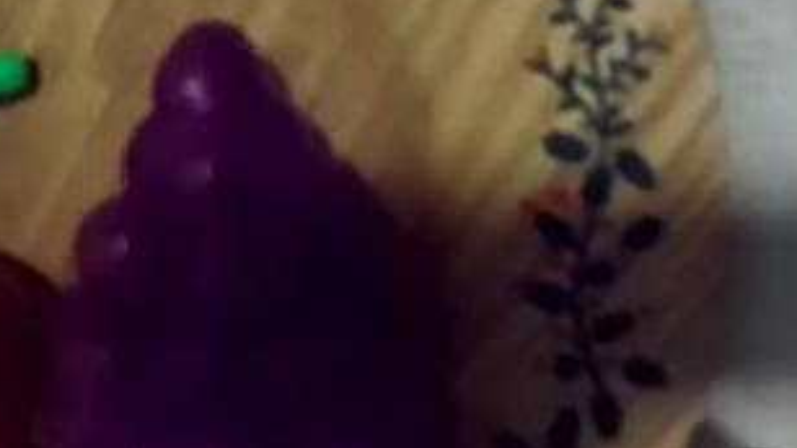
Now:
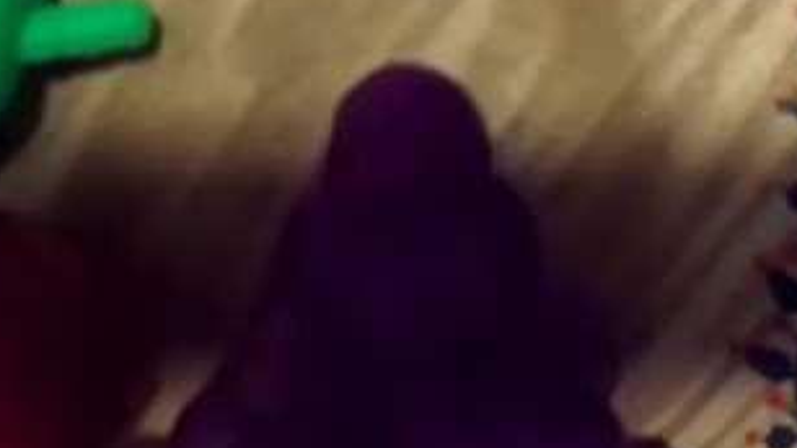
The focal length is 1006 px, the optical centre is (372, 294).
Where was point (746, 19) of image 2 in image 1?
out of view
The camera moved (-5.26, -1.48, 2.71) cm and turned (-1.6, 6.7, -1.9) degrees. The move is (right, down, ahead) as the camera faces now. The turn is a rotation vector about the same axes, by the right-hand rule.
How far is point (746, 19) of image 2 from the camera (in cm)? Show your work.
Match in image 1: out of view, so can't triangulate
Depth ≈ 13.7 cm
